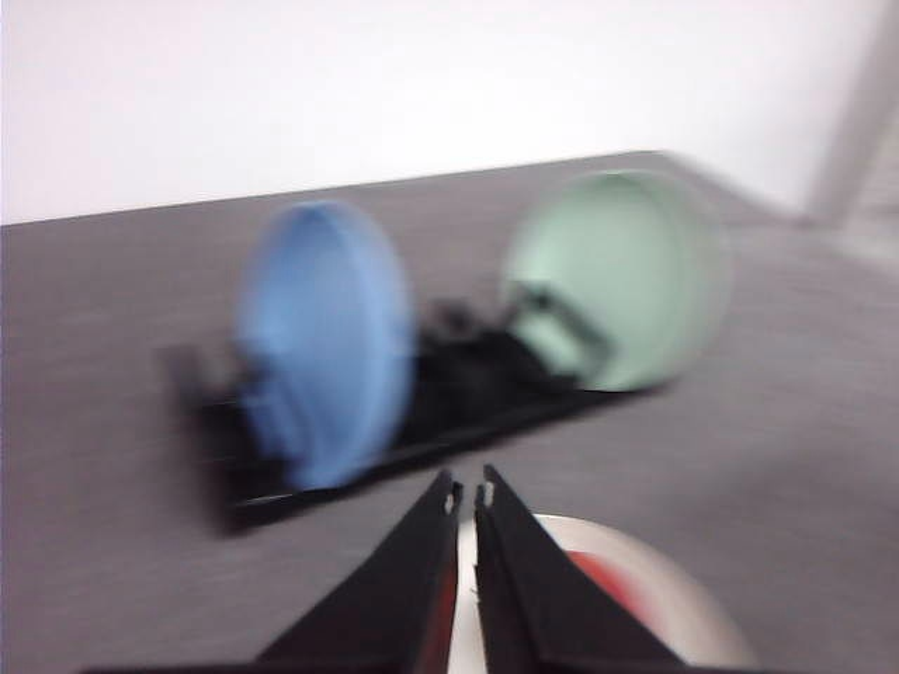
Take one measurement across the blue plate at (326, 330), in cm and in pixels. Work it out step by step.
Actual size: about 19.5 cm
Edges: (317, 203), (335, 486)
Apparent size = sqrt((335 - 317)^2 + (486 - 203)^2) = 284 px
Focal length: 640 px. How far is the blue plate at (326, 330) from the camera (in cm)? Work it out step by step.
Distance from the camera = focal length * actual size / apparent size = 640 * 19.5 / 284 = 43.9 cm
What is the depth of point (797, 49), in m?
1.224
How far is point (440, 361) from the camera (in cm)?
56.9
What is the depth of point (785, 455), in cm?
56.6
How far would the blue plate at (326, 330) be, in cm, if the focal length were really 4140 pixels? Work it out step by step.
Distance from the camera = focal length * actual size / apparent size = 4140 * 19.5 / 284 = 284.3 cm
